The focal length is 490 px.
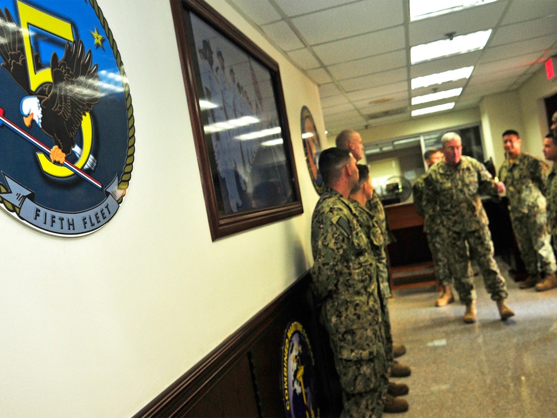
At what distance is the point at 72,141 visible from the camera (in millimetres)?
1128

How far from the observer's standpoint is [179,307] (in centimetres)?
150

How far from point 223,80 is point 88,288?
1.43 m

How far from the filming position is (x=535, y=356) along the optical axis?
3167 millimetres

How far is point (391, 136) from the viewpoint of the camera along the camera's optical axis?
9.68 meters

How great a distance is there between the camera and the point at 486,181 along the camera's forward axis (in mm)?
4271

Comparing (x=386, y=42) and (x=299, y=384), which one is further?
(x=386, y=42)

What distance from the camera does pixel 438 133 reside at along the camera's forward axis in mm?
9654

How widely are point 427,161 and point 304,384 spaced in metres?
4.24

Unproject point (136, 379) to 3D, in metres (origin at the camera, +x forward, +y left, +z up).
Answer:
(1.22, 0.35, -0.42)

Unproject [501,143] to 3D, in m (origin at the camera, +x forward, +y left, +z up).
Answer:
(8.14, -3.71, 1.09)

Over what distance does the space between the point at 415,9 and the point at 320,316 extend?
217cm

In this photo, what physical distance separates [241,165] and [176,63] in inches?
25.3

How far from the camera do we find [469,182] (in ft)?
13.8

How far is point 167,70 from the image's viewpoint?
1.74m

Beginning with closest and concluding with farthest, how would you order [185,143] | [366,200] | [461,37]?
1. [185,143]
2. [366,200]
3. [461,37]

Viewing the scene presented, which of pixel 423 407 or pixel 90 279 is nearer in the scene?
pixel 90 279

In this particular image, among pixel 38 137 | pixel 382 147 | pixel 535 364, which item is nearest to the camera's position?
pixel 38 137

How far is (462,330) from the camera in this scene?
402cm

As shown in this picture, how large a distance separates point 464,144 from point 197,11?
27.8ft

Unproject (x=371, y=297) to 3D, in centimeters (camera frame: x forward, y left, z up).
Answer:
(252, -48, -45)

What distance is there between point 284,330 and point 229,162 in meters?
0.86

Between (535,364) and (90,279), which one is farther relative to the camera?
(535,364)
